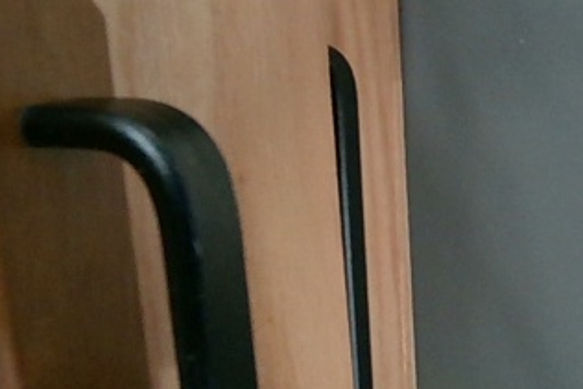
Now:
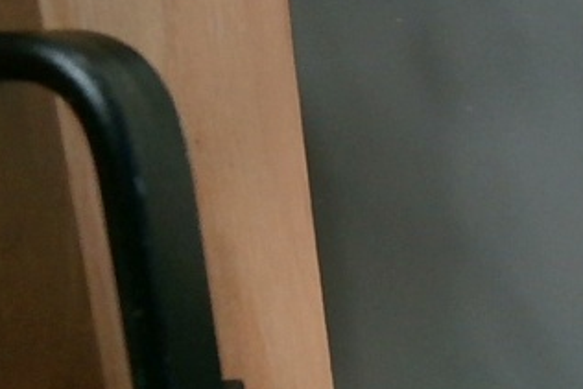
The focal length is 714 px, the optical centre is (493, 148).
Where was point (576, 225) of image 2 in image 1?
out of view
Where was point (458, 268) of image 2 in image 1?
[565, 290]
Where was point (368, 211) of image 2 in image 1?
[475, 228]
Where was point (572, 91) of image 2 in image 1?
out of view
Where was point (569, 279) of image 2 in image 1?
out of view
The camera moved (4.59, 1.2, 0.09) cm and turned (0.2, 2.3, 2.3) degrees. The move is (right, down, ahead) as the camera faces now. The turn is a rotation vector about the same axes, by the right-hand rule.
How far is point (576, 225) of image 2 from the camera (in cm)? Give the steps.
Same point in image 1: out of view, so can't triangulate
Estimated depth ≈ 37.0 cm
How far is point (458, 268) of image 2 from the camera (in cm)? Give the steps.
Same point in image 1: (565, 290)
Lens distortion: small
With the camera's turn undone = (565, 290) rotated by (-0.2, -2.3, -2.3) degrees = (542, 290)
Parallax in x = 542 - 458 = 84 px
Pixels from centre = 542 - 493 = 49 px
Depth = (focal length * move right - pixels from centre * move ahead) / parallax = (714 * 4.59 - 49 * 0.09) / 84 = (3277.26 - 4.41) / 84 = 3272.85 / 84 = 39.0 cm
